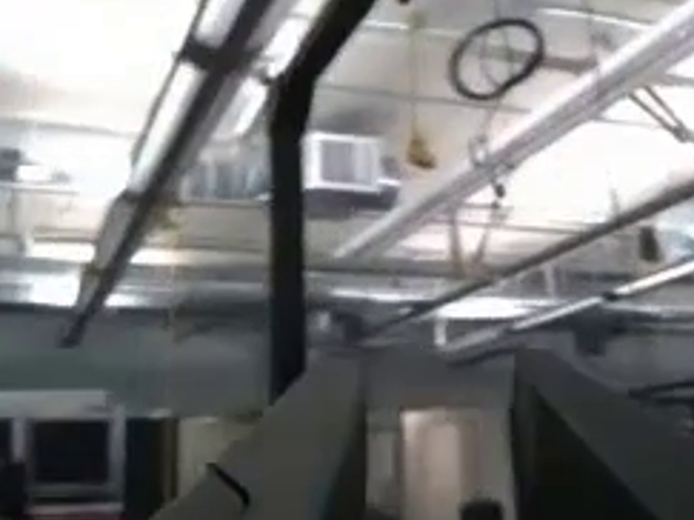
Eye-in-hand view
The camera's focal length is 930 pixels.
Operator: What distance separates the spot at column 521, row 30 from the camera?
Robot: About 3.62 m
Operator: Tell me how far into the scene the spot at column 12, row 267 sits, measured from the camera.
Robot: About 5.08 m
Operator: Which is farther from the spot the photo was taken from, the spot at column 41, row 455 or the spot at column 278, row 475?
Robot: The spot at column 41, row 455
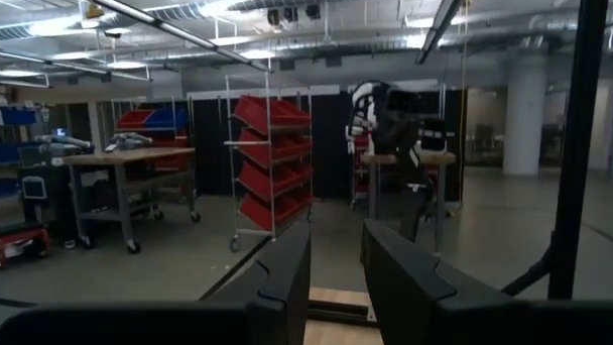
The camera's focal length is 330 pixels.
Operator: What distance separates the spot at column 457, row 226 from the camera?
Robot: About 3.71 m
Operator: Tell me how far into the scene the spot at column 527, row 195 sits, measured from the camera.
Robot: About 4.91 m
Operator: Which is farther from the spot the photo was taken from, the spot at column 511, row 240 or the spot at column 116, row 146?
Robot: The spot at column 116, row 146
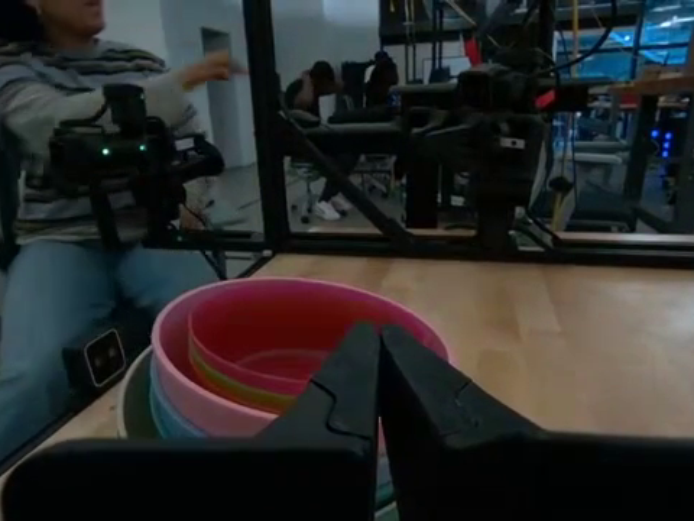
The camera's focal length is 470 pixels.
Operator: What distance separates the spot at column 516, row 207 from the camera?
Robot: About 0.72 m
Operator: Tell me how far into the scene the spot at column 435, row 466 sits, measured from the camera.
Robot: About 0.06 m
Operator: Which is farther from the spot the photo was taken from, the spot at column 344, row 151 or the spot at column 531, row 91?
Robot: The spot at column 344, row 151
